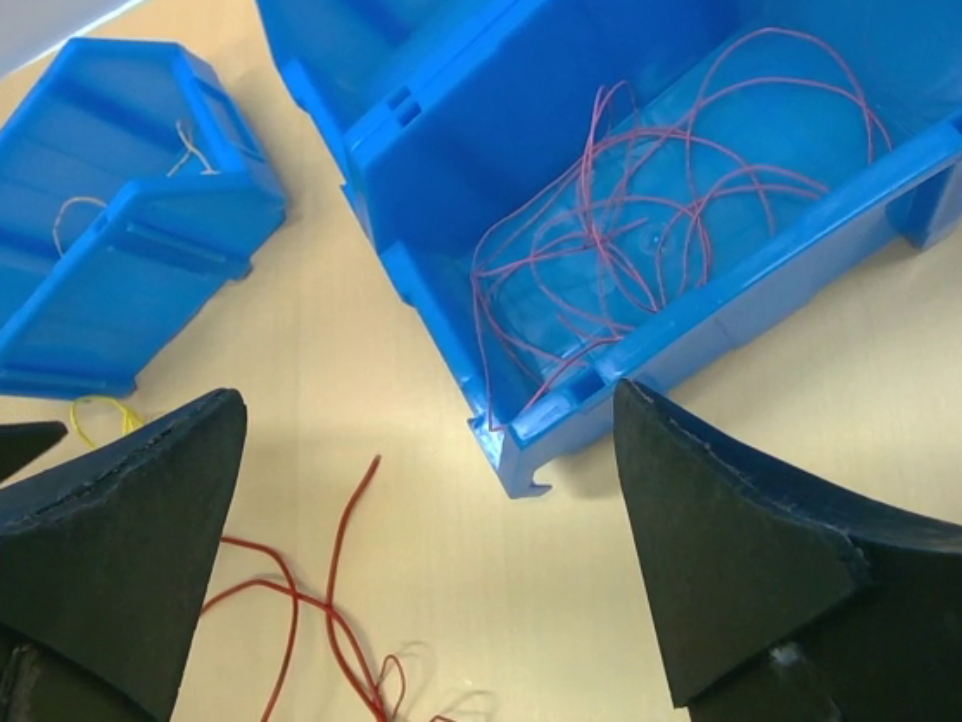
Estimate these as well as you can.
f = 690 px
**Distance of the blue bin at (88, 234) from the gripper fingertips?**
I'd put it at 31.4 cm.

